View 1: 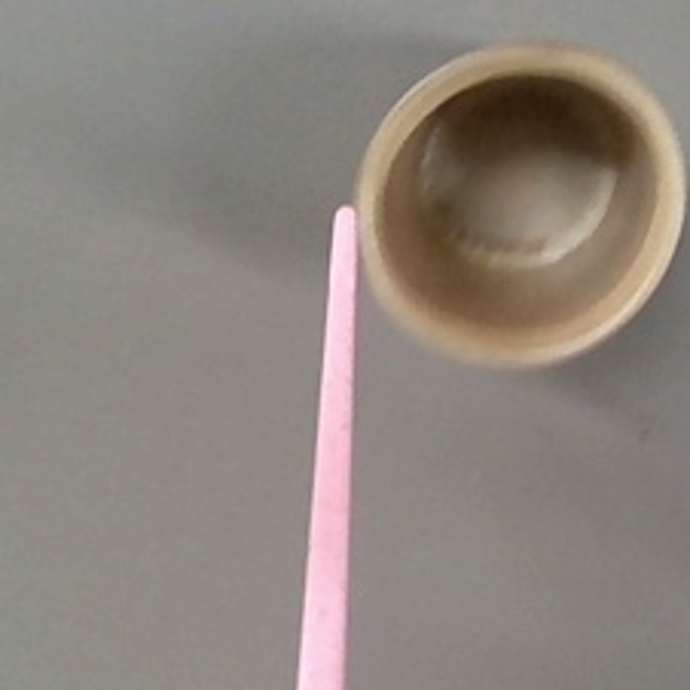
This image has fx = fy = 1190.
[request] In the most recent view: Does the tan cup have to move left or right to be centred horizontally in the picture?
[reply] left
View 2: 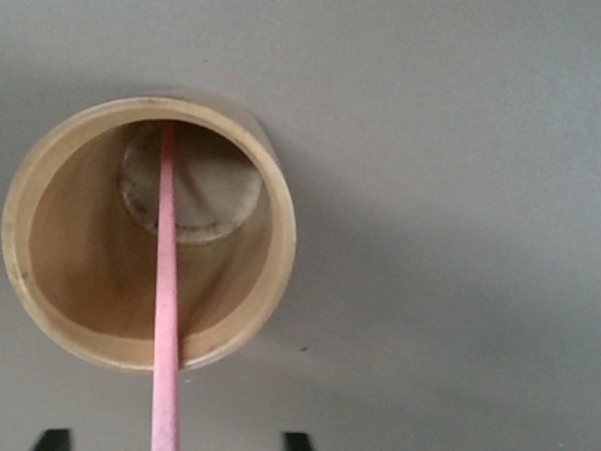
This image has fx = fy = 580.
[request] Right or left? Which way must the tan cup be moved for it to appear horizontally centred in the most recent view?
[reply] right
